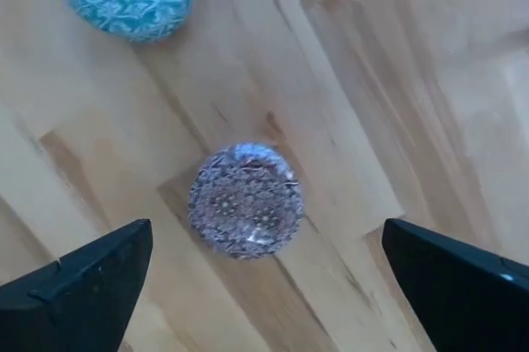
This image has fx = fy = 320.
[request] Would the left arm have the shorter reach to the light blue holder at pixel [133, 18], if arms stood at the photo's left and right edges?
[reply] yes
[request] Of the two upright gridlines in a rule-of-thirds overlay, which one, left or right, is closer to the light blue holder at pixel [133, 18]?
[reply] left
